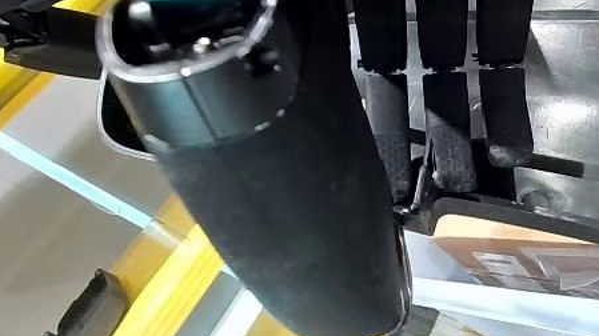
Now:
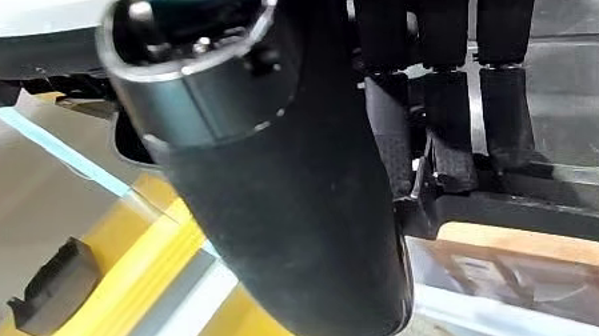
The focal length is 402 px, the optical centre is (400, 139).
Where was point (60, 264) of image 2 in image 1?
[90, 297]
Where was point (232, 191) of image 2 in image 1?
on the gripper
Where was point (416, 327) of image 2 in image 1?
[447, 334]
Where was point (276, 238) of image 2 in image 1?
on the gripper
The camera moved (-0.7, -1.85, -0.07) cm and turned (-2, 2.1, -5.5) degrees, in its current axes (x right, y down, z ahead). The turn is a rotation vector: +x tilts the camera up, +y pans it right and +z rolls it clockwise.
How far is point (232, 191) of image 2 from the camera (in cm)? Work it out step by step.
In image 1: it moves with the camera, so can't triangulate
Depth ≈ 6.3 cm
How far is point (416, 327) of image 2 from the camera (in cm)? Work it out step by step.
In image 1: (447, 334)
Lens distortion: small
Corrected for the turn = (447, 334) rotated by (2, -2.1, 5.5) degrees = (414, 319)
Disparity in y = 319 − 327 = -8 px, too small to triangulate
Depth ≈ 91.6 cm
